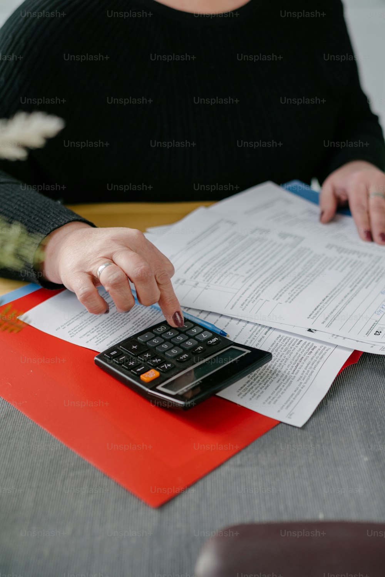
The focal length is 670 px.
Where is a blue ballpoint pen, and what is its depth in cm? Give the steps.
Position in the image: (190, 318)
Edges: (132, 293), (229, 336)
Apparent size = √((229 − 132)² + (336 − 293)²) = 106 px
Real size ≈ 9.0 cm
Distance = focal length × real size / apparent size = 670 × 9.0 / 106 = 56.9 cm
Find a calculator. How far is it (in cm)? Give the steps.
Position in the image: (179, 363)
Edges: (96, 363), (270, 358)
Apparent size = √((270 − 96)² + (363 − 358)²) = 174 px
Real size ≈ 13.3 cm
Distance = focal length × real size / apparent size = 670 × 13.3 / 174 = 51.2 cm
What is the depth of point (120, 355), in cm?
51.8
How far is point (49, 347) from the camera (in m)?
0.549
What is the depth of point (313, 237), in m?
0.725
